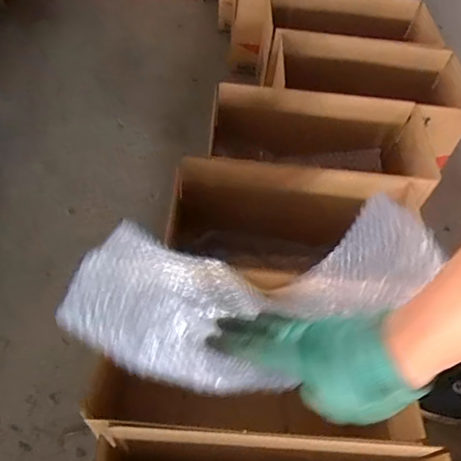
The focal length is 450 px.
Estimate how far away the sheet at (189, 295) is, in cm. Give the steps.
Opposite edges: (55, 311), (435, 275)
True span ≈ 37.9 cm
Apparent span = √((435 - 55)² + (311 - 275)²) = 382 px
Depth = focal length · true span / apparent span = 450 · 37.9 / 382 = 44.6 cm
